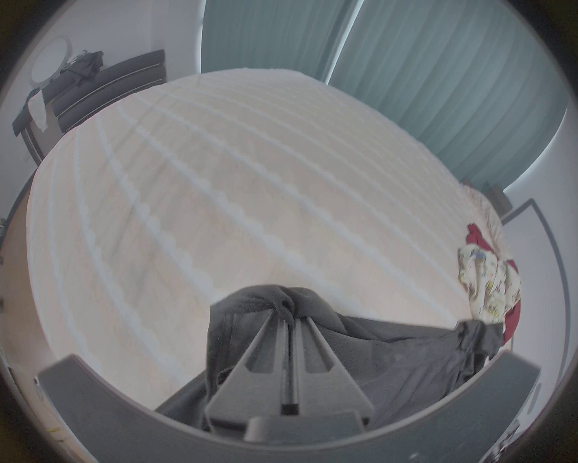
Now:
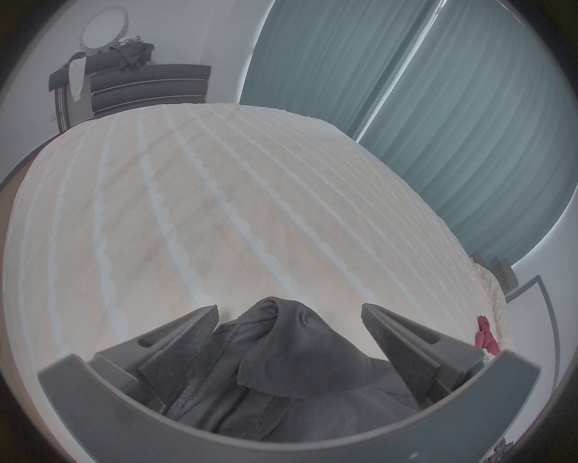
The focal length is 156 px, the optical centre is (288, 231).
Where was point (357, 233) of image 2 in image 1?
[316, 139]
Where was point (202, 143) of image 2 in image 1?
[178, 105]
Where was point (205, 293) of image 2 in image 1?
[200, 177]
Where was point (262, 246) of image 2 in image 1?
[236, 149]
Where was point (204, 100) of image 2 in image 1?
[165, 81]
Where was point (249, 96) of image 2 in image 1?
[209, 63]
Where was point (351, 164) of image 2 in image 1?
[315, 98]
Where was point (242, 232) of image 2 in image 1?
[220, 144]
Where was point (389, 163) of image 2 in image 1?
[362, 98]
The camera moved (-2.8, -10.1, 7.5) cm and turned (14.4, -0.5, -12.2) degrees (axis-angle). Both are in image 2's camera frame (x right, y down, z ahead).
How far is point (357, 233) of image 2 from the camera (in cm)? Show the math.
In image 1: (316, 139)
Lens distortion: too large to triangulate
Depth by eye ≈ 25.8 cm
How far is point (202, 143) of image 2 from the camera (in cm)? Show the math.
In image 1: (178, 105)
Lens distortion: too large to triangulate
Depth by eye ≈ 25.8 cm
